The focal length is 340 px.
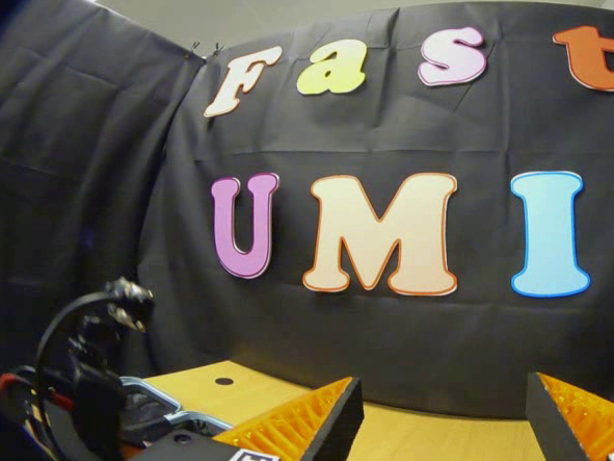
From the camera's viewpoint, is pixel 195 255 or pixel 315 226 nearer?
pixel 315 226

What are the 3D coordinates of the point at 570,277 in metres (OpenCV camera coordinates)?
(0.527, 0.115, 0.515)

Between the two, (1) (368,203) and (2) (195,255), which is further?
(2) (195,255)

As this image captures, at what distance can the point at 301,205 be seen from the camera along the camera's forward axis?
35.02 inches

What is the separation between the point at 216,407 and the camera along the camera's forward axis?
72.7cm

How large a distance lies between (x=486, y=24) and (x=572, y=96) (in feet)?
1.283

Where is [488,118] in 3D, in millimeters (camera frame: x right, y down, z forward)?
(422, -324, 684)

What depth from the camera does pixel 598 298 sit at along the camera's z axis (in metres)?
0.470

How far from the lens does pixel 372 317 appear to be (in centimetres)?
75.7

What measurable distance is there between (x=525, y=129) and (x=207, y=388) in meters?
1.140

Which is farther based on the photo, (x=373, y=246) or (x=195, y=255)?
(x=195, y=255)

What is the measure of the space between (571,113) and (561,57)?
0.217 m

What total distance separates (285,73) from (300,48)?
134 mm

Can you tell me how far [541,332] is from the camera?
536mm

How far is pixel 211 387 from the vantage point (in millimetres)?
840

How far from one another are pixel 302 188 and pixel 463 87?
0.526 m

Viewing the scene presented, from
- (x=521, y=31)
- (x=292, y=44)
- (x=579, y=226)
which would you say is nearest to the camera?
(x=579, y=226)

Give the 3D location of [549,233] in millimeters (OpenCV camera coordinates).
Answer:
(497, 7, 557)

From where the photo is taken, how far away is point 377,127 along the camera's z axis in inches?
33.00

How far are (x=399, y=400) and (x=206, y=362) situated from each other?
2.317 ft

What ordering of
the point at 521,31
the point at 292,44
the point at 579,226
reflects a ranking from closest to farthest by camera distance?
the point at 579,226, the point at 521,31, the point at 292,44

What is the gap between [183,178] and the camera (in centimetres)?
119.9

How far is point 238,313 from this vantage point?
0.980 meters
